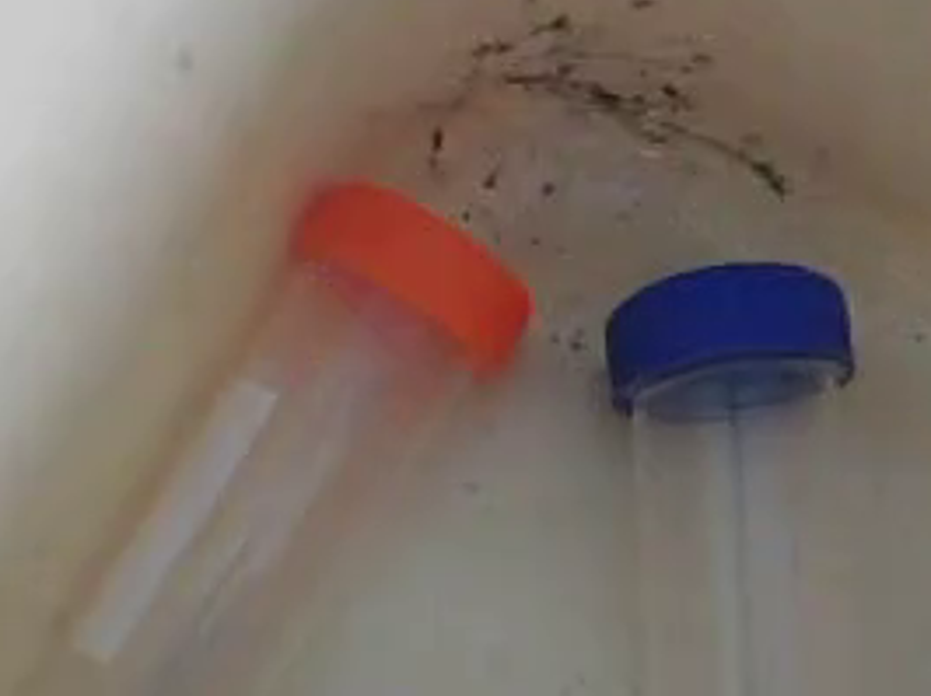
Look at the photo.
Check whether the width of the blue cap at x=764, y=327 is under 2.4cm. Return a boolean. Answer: False
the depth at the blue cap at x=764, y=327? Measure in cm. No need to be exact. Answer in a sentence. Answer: The blue cap at x=764, y=327 sits about 23cm away.
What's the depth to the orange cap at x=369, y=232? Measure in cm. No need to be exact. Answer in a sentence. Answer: It's 24cm away.
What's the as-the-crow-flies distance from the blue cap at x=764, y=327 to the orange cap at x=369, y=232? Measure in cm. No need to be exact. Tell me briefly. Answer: Looks like 6cm.
